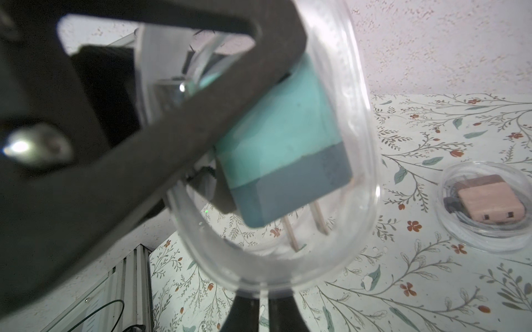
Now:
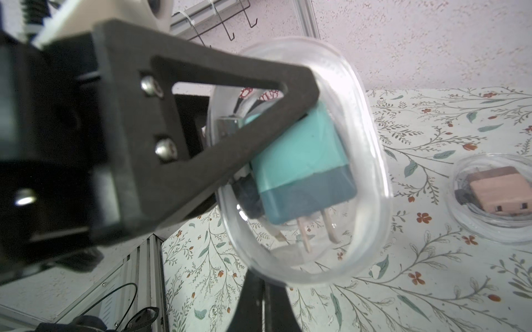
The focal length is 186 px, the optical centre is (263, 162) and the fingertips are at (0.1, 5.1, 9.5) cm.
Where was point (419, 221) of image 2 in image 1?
[410, 229]
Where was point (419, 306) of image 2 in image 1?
[411, 318]
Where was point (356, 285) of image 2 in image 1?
[349, 297]
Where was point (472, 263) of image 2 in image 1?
[461, 273]
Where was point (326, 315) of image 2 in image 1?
[318, 330]
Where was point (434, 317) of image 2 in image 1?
[426, 330]
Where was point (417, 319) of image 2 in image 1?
out of view
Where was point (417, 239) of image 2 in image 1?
[408, 248]
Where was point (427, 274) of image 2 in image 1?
[418, 285]
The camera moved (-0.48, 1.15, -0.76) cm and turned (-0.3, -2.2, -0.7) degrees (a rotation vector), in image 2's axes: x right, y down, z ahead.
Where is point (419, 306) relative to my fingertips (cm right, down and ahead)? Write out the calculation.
Match in image 1: (411, 318)
Lens distortion: small
Without the rotation = (411, 318) rotated by (0.3, 2.2, 0.7) degrees = (420, 323)
Shift in y = 323 - 306 = 17 px
Pixels from centre = 323 - 162 = 161 px
Depth = (focal length * move down - pixels from centre * move ahead) / shift = (186 * 1.15 - 161 * (-0.76)) / 17 = (213.9 - (-122.36)) / 17 = 336.26 / 17 = 19.8 cm
Right of the camera ~ 16.7 cm
Down from the camera ~ 14.3 cm
Offset = (right, down, depth) - fingertips = (16.7, 14.3, 19.8) - (0.1, 5.1, 9.5) = (16.6, 9.2, 10.3) cm
Would the fingertips close on that exact spot? no
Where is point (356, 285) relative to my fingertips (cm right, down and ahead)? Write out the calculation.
Match in image 1: (349, 297)
Lens distortion: small
Without the rotation = (349, 297) rotated by (0.3, 2.2, 0.7) degrees = (356, 299)
Shift in y = 299 - 285 = 14 px
Pixels from centre = 299 - 162 = 137 px
Depth = (focal length * move down - pixels from centre * move ahead) / shift = (186 * 1.15 - 137 * (-0.76)) / 14 = (213.9 - (-104.12)) / 14 = 318.02 / 14 = 22.7 cm
Right of the camera ~ 11.4 cm
Down from the camera ~ 14.0 cm
Offset = (right, down, depth) - fingertips = (11.4, 14.0, 22.7) - (0.1, 5.1, 9.5) = (11.3, 8.9, 13.2) cm
Would the fingertips close on that exact spot? no
